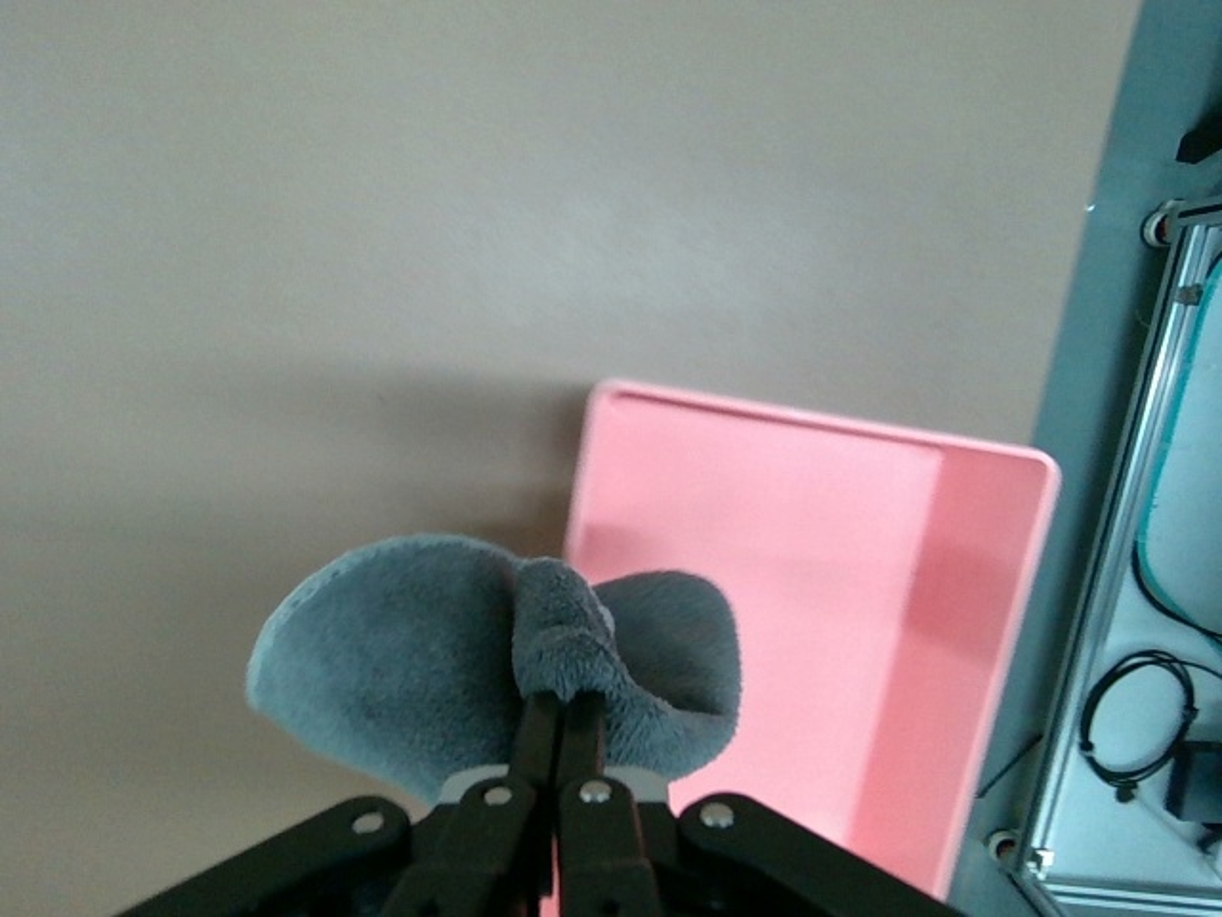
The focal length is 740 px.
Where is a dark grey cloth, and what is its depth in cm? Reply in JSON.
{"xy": [419, 669], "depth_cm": 17.4}
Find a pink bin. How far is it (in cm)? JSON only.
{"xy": [821, 574], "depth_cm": 48.0}
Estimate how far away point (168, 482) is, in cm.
45.0
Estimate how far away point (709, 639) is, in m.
0.21
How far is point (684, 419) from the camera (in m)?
0.45
